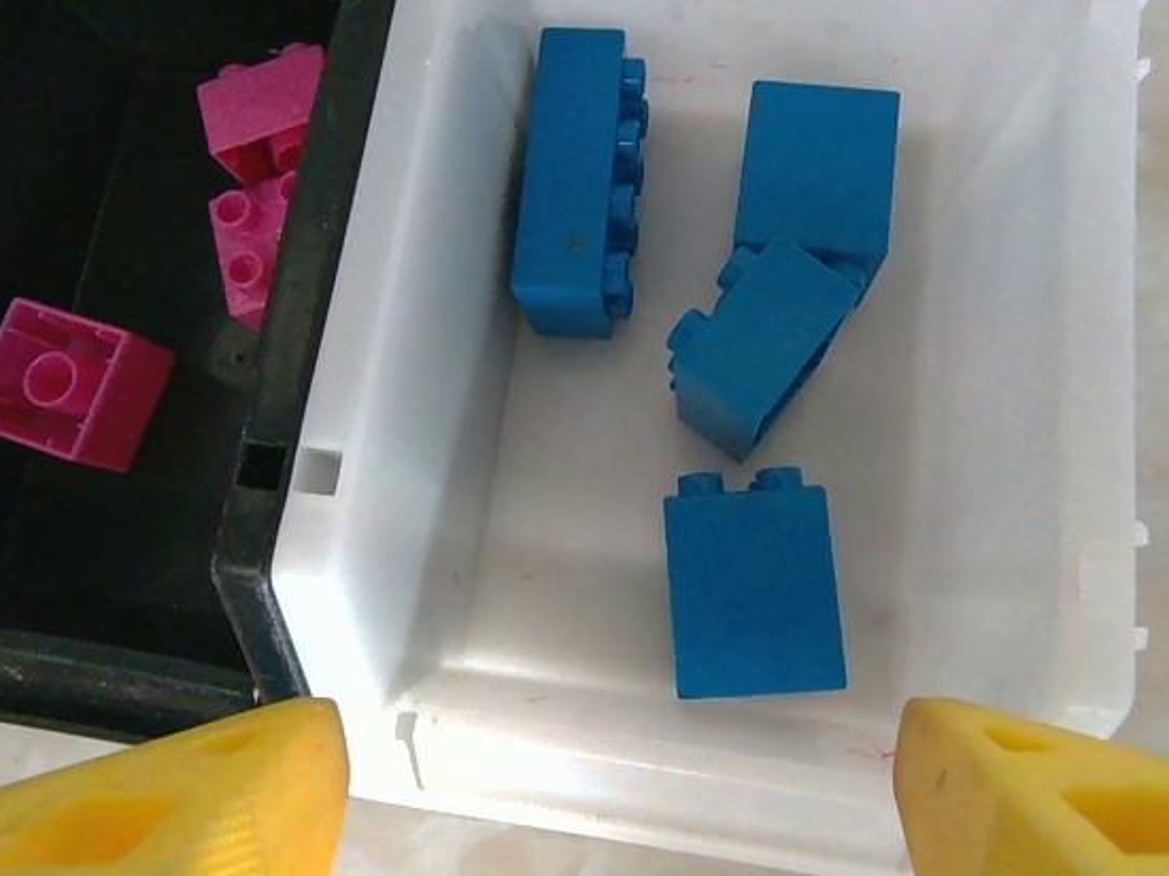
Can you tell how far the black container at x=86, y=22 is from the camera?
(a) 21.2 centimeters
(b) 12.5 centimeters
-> (a) 21.2 centimeters
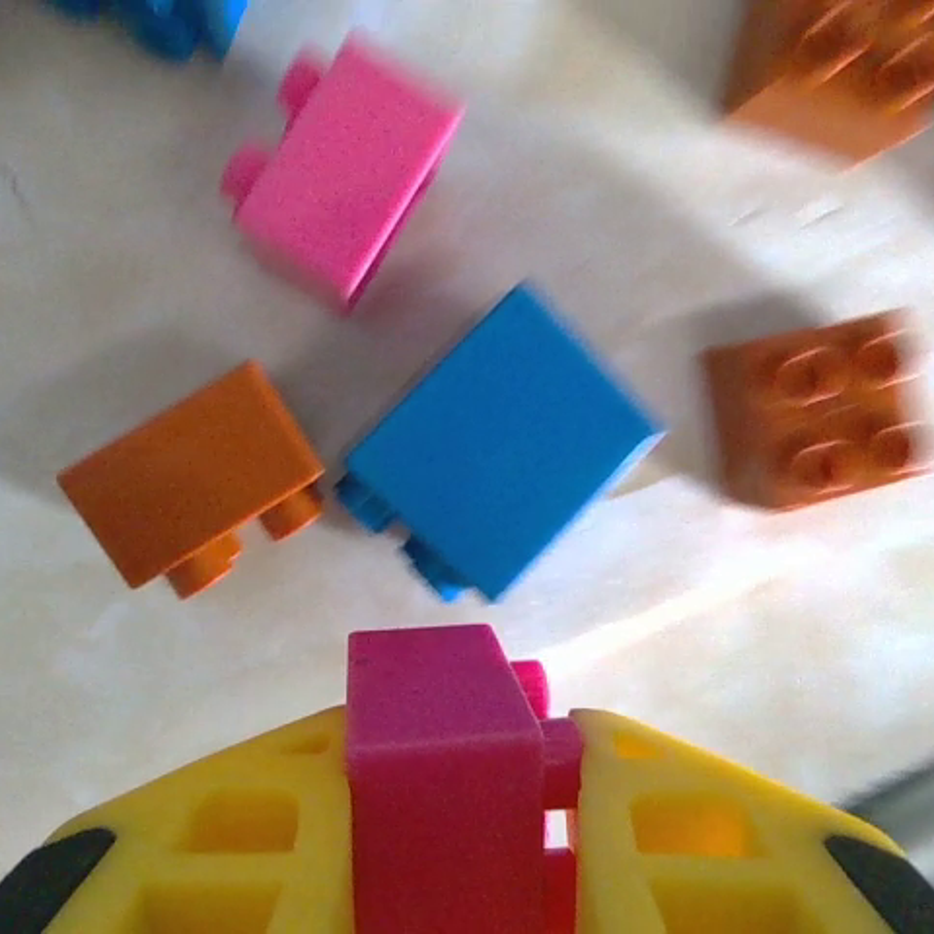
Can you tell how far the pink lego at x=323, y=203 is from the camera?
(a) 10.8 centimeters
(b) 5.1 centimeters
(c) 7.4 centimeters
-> (a) 10.8 centimeters
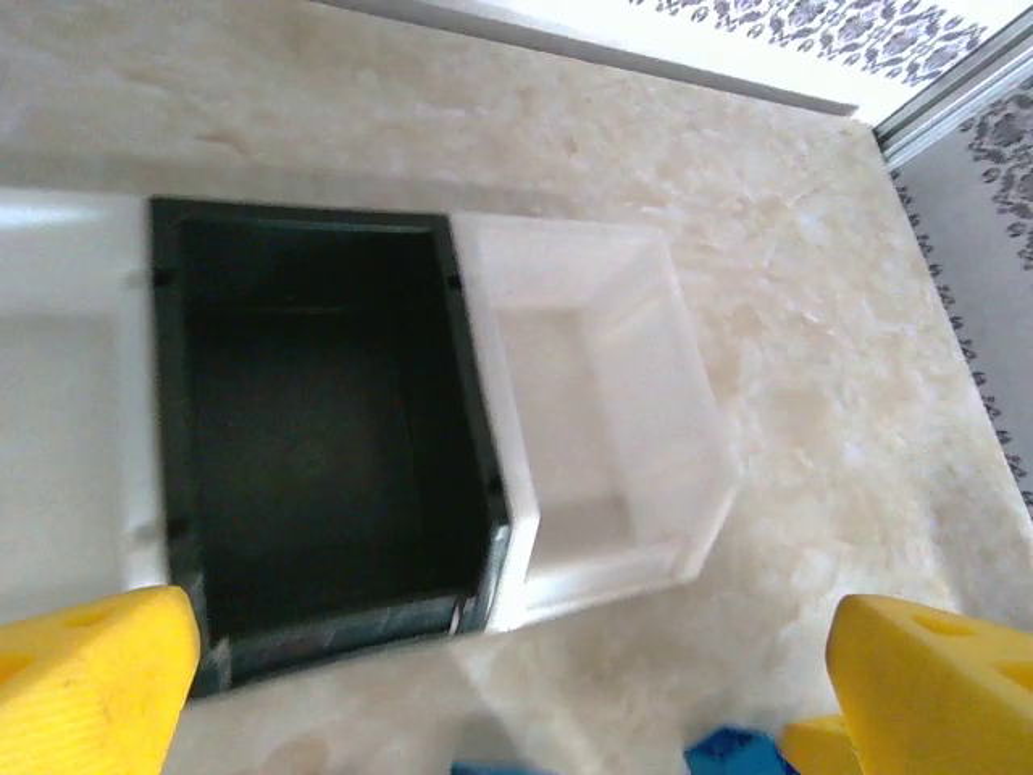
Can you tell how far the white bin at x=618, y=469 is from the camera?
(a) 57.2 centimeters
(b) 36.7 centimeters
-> (b) 36.7 centimeters
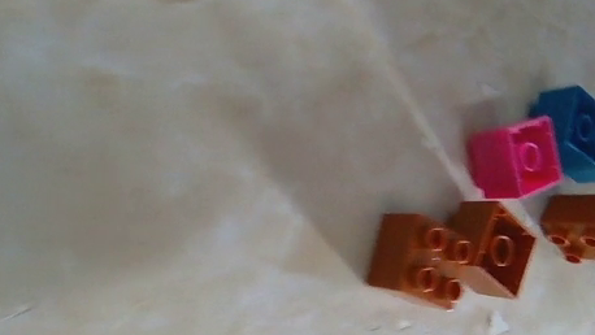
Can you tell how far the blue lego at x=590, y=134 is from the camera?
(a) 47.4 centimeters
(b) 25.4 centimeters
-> (b) 25.4 centimeters
